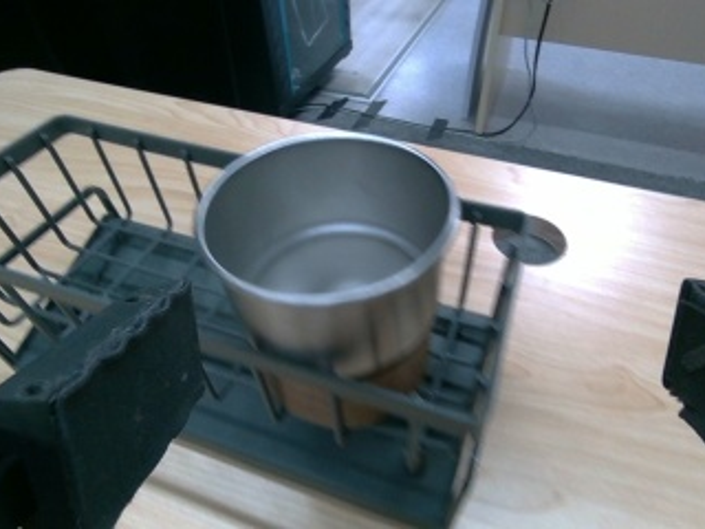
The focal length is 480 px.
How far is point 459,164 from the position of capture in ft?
1.25

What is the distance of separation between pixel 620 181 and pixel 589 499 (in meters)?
1.50

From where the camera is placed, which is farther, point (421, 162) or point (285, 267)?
point (285, 267)

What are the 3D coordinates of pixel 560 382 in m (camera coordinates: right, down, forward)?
(0.109, 0.062, 0.242)

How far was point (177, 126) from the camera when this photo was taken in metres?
0.44

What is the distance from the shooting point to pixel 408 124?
1.71 metres

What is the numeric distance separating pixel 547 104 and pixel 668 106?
474 millimetres

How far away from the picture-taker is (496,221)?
18.2 centimetres

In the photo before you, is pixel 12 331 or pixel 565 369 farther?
pixel 12 331

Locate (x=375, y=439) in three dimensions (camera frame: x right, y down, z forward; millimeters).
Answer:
(10, 76, 207)

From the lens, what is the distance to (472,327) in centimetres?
22.4

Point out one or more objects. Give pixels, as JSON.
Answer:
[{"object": "small round disc", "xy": [529, 239]}, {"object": "dark wire basket", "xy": [67, 221]}]

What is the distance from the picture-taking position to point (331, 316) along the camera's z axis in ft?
0.40

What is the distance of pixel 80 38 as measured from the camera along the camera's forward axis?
136.5 cm

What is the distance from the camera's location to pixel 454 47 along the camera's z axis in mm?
2163

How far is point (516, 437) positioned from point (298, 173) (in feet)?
0.52

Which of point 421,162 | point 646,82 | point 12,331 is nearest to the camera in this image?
point 421,162

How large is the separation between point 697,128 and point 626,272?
1805 mm
